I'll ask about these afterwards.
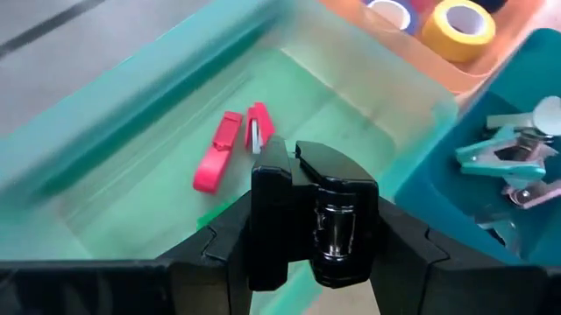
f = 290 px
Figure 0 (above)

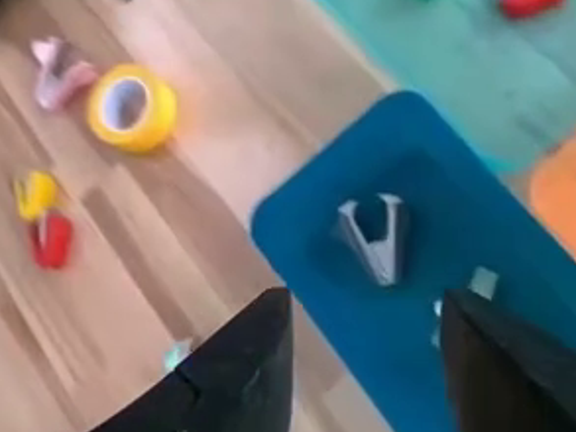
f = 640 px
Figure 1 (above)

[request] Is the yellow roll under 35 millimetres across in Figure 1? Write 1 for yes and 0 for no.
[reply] 0
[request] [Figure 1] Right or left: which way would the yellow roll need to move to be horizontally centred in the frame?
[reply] right
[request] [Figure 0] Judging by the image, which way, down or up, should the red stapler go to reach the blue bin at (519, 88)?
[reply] up
